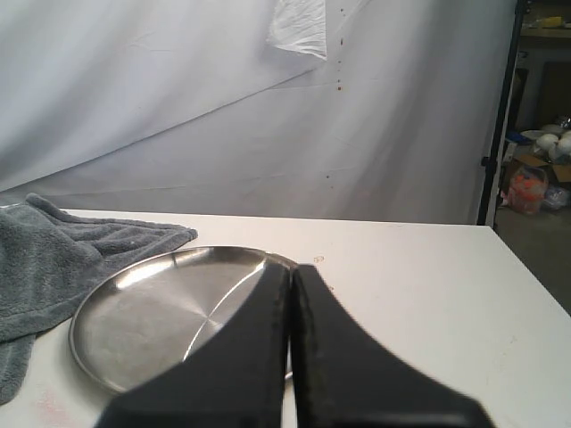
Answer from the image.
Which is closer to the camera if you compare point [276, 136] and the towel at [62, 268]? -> the towel at [62, 268]
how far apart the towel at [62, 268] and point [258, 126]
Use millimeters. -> 764 mm
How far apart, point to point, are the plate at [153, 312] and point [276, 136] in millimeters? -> 782 mm
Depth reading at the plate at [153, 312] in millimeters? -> 474 mm
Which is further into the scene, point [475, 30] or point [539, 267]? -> point [539, 267]
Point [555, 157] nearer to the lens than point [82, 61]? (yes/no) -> no
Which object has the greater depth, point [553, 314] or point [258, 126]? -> point [258, 126]
